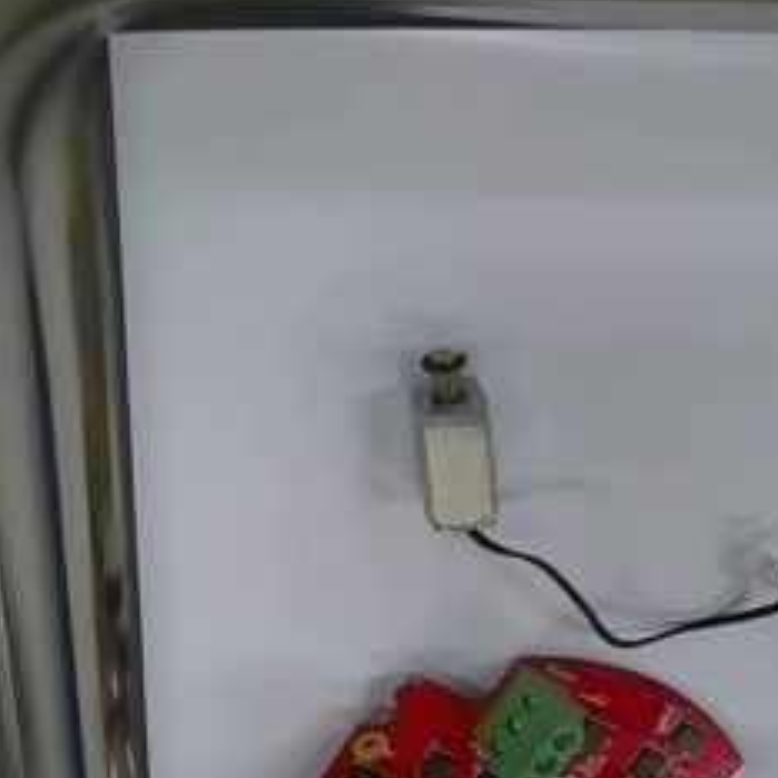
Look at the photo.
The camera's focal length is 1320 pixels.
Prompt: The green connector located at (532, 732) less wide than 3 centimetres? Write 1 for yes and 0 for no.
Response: 1

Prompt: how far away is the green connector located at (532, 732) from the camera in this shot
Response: Approximately 22 centimetres.

